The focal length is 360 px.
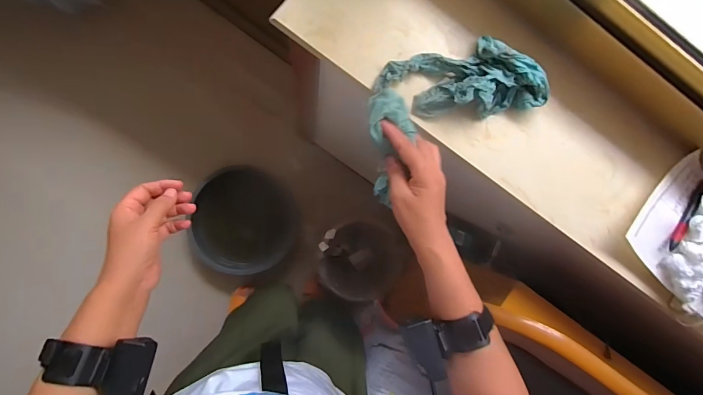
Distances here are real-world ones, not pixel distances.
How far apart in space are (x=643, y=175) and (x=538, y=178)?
0.176m

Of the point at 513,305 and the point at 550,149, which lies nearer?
the point at 550,149

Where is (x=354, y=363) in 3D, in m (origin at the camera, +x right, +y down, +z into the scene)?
(0.006, 0.398, 0.859)

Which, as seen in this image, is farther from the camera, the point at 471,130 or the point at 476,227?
the point at 476,227

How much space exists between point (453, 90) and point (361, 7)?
0.175m

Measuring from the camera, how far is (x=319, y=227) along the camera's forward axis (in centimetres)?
147.0

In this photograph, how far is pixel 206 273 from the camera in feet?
4.288

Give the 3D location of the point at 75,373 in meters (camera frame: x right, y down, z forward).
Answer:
(-0.259, 0.165, 0.334)

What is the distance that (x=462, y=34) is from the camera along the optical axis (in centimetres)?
53.2

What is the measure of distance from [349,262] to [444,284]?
102.7 centimetres

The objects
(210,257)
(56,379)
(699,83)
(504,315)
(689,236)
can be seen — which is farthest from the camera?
(210,257)

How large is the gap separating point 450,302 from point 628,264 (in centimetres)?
35.8

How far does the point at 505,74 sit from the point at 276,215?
1.038 metres

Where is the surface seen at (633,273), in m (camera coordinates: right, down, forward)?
(0.438, 0.118, 0.568)

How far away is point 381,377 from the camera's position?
103.4 centimetres

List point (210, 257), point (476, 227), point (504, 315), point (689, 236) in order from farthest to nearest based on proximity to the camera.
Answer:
point (210, 257), point (476, 227), point (504, 315), point (689, 236)

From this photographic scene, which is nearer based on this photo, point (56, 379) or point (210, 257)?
point (56, 379)

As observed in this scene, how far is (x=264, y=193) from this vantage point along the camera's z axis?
140.7 cm

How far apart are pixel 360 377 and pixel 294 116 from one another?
0.966 meters

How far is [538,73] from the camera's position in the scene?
1.641ft

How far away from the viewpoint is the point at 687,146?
578 millimetres

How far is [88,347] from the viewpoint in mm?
344

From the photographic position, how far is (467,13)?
0.620 metres
